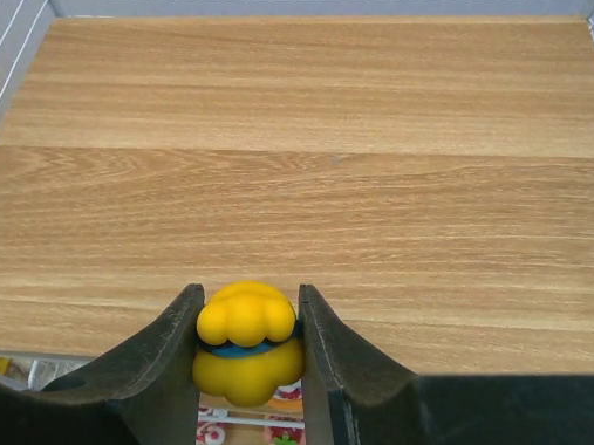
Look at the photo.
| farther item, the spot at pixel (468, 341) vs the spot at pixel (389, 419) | the spot at pixel (468, 341) |
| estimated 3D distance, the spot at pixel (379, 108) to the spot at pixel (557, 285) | 4.1 inches |
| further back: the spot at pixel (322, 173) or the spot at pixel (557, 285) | the spot at pixel (322, 173) |
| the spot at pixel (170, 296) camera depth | 6.7 inches |
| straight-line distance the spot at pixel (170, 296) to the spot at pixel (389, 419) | 5.8 inches |
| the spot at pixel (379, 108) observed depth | 8.5 inches |
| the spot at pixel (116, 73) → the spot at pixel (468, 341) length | 8.0 inches |
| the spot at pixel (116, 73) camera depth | 9.1 inches |
